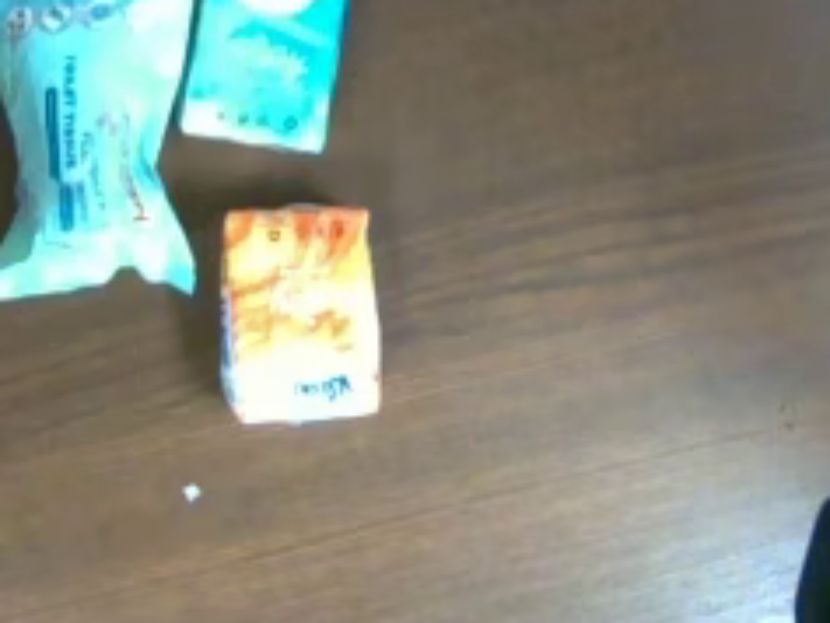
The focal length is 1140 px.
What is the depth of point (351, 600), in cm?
42.5
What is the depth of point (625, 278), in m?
0.442
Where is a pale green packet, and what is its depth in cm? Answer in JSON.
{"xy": [85, 19], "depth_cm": 39.5}
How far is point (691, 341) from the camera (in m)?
0.441
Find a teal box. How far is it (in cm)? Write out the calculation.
Position in the image: (271, 5)
Edges: (197, 30), (338, 53)
Size in the image = sqrt((338 - 197)^2 + (53 - 30)^2) = 143 px
True size: about 5.2 cm
Distance = focal length * true size / size in the image = 1140 * 5.2 / 143 = 41.5 cm
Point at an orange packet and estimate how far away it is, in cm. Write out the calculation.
Position in the image: (295, 250)
Edges: (296, 208), (305, 421)
Size in the image = sqrt((305 - 296)^2 + (421 - 208)^2) = 213 px
True size: about 7.6 cm
Distance = focal length * true size / size in the image = 1140 * 7.6 / 213 = 40.7 cm
